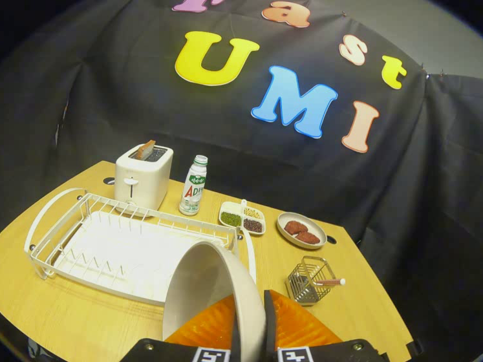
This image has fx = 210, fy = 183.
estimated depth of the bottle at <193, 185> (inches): 21.9
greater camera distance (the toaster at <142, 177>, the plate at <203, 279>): toaster
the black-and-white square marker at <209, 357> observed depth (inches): 2.0
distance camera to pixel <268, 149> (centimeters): 91.5
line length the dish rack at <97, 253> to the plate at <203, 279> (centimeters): 29.9
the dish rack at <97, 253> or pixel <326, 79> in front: dish rack at <97, 253>
